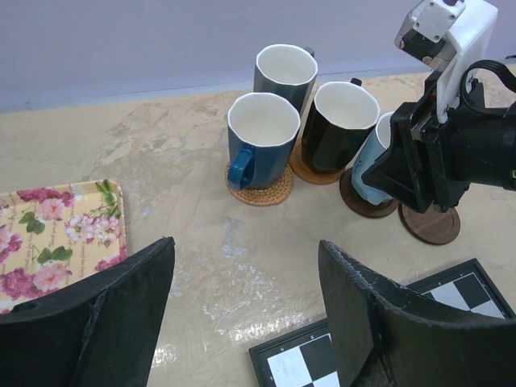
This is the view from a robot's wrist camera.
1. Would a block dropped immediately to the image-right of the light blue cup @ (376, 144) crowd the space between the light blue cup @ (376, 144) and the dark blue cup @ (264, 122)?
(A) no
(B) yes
(A)
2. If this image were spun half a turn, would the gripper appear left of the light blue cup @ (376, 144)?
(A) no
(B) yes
(A)
